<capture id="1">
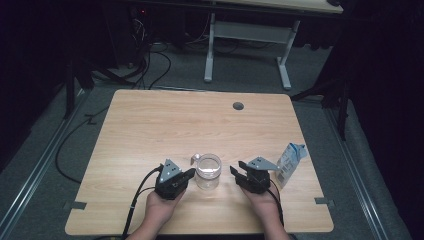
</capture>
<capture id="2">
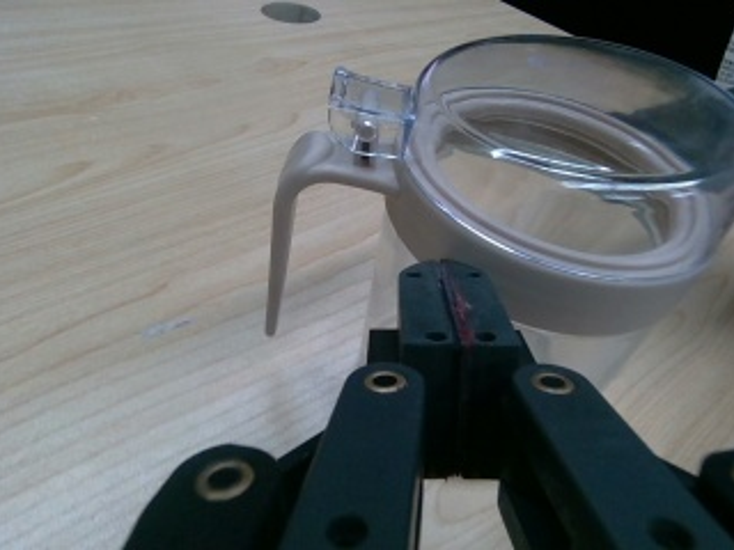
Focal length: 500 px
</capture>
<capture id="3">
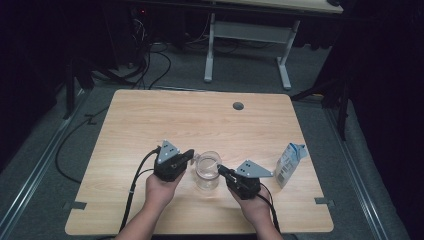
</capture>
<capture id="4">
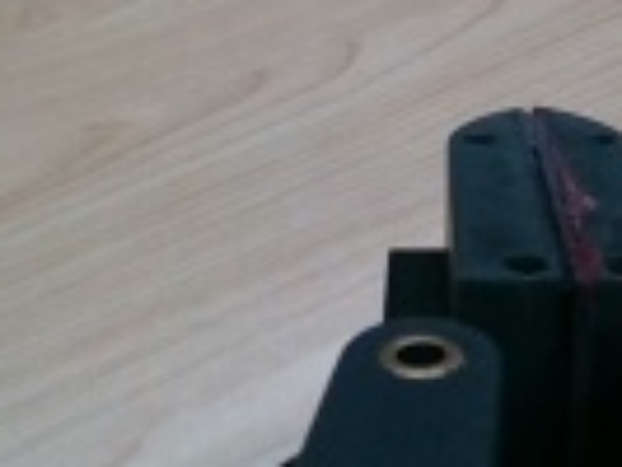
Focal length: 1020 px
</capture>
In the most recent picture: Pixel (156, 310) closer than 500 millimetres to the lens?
Yes
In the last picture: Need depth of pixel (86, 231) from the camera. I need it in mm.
About 259 millimetres
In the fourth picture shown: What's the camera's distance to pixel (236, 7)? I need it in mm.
About 327 millimetres
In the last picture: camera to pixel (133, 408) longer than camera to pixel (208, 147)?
No
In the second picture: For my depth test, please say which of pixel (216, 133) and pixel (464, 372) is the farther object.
Pixel (216, 133)
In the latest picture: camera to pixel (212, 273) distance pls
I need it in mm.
About 252 millimetres
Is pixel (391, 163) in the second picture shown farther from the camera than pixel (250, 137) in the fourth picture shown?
No
